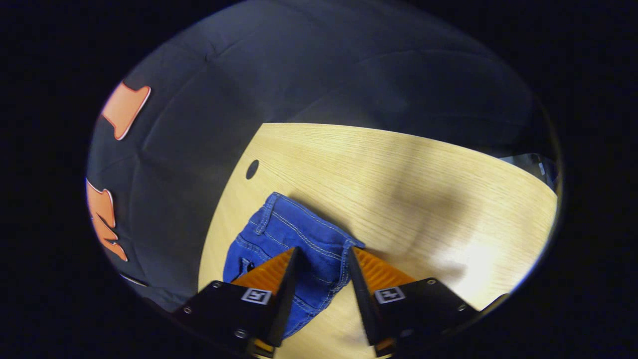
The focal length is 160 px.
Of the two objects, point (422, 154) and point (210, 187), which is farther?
point (210, 187)

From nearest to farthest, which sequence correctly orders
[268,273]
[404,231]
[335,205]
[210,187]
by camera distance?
[268,273]
[404,231]
[335,205]
[210,187]

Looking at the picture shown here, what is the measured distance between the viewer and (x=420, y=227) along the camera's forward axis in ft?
0.374

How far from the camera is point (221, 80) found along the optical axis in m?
0.295

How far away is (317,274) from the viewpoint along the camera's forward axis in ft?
0.416

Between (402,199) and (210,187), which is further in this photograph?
(210,187)

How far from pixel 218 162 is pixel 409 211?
49.7cm

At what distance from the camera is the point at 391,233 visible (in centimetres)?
12.9

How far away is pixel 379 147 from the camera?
174 millimetres

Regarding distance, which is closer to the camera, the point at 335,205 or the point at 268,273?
the point at 268,273

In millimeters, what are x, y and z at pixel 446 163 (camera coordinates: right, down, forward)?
(122, -22, 117)

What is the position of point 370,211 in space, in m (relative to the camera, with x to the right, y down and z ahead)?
(0.050, 0.031, 0.152)

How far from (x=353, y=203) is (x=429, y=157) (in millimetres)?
99

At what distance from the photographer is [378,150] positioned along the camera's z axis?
17.3 cm

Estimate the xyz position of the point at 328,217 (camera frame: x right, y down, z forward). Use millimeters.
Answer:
(10, 44, 178)

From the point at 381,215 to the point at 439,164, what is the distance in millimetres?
83

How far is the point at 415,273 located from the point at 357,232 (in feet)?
0.252

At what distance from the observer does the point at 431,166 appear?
0.416 ft

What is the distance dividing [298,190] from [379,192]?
0.387 feet

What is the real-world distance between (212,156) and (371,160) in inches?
17.46

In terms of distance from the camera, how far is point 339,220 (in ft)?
0.551

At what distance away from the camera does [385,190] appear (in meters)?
0.150

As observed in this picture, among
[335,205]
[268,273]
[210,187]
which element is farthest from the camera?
[210,187]
